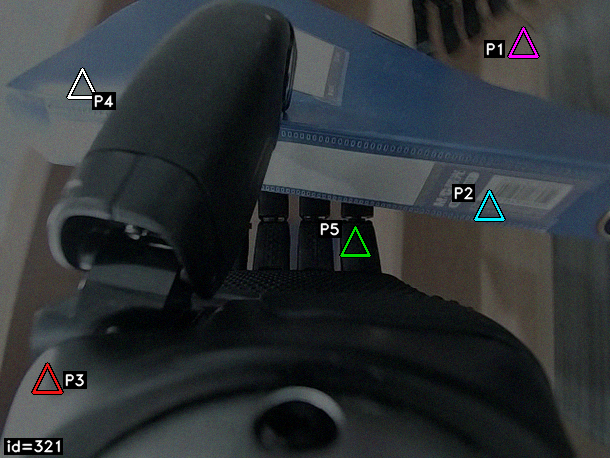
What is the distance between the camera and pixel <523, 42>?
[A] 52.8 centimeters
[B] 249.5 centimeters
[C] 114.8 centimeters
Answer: A
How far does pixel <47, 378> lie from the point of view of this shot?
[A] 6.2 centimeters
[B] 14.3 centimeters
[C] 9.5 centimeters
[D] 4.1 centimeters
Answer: D
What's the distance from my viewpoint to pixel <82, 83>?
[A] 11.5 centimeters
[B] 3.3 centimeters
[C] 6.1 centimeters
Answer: A
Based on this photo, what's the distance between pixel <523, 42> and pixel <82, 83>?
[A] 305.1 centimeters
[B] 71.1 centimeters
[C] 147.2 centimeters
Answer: B
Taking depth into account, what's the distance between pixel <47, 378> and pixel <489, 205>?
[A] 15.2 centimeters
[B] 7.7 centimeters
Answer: A
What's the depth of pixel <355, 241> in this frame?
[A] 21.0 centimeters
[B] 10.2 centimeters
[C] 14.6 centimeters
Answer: C
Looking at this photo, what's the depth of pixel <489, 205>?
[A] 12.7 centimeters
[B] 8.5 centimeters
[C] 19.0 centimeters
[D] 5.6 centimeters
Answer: A
